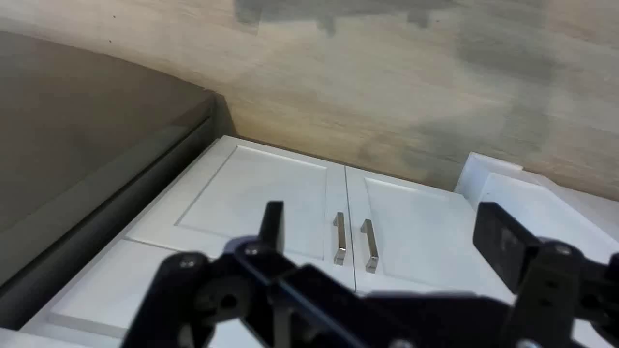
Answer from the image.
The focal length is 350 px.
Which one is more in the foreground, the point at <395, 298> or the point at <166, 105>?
The point at <395, 298>.

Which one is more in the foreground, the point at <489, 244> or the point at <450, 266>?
The point at <489, 244>.

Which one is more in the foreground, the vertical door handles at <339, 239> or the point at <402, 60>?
The vertical door handles at <339, 239>.

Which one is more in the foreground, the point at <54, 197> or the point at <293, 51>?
The point at <54, 197>.

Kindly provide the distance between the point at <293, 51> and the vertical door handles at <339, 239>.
0.579 m.

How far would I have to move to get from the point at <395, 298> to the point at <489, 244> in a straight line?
0.071 m.

